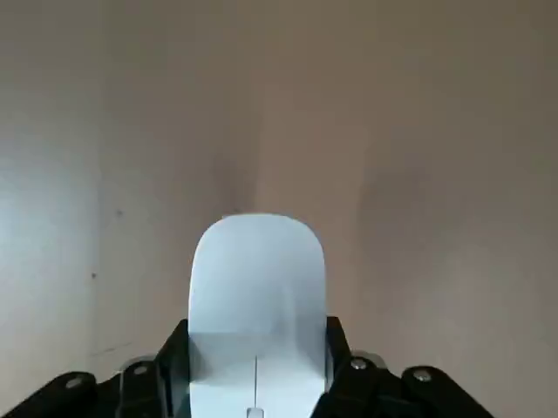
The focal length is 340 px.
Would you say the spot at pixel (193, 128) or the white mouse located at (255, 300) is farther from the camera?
The spot at pixel (193, 128)
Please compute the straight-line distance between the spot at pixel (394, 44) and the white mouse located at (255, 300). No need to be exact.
20 cm
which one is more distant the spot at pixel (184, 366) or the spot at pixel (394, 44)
The spot at pixel (394, 44)
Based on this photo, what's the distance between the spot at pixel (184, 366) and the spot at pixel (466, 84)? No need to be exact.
25 cm
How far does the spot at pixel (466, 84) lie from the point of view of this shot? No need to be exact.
23 cm
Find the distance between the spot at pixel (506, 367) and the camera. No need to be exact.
25 cm
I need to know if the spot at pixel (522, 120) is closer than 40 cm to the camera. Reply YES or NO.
YES
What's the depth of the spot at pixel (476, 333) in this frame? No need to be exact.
25 cm
